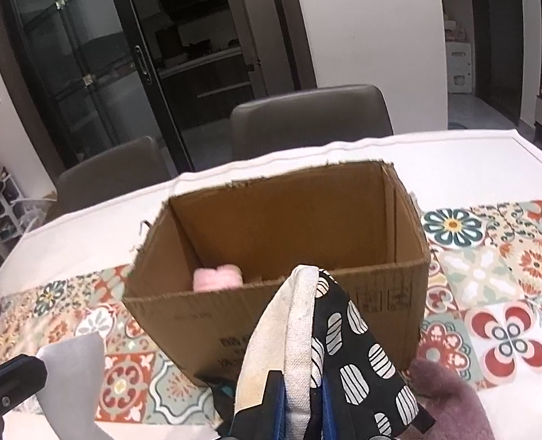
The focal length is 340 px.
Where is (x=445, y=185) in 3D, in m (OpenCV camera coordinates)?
(0.295, -0.071, 0.530)

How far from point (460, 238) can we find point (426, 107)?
4.130ft

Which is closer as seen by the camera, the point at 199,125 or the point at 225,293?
the point at 225,293

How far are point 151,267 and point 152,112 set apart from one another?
5.089 feet

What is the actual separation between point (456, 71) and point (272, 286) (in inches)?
151.80

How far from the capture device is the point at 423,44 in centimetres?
125.8

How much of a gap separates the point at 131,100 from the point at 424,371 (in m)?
1.828

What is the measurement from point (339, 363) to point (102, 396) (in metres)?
0.370

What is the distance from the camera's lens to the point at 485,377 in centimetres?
25.6

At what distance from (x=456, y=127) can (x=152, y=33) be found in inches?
133.09

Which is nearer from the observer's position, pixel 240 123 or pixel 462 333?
pixel 462 333

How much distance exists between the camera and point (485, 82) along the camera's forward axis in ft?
9.572

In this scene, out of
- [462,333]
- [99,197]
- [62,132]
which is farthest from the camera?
[62,132]

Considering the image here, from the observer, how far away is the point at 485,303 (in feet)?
1.065

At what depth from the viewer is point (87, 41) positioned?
1409mm

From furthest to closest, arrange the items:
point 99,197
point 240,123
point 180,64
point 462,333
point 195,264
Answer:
1. point 180,64
2. point 99,197
3. point 240,123
4. point 195,264
5. point 462,333

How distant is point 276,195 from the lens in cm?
35.2

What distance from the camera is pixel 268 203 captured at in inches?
14.13

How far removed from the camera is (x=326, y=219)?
0.364 metres

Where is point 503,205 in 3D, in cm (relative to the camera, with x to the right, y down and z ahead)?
(37.0, -4.2, 45.5)

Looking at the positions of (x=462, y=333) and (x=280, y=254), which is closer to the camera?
(x=462, y=333)

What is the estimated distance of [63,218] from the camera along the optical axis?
0.881m

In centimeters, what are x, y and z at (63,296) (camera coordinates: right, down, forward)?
(-40.6, 12.5, 55.9)
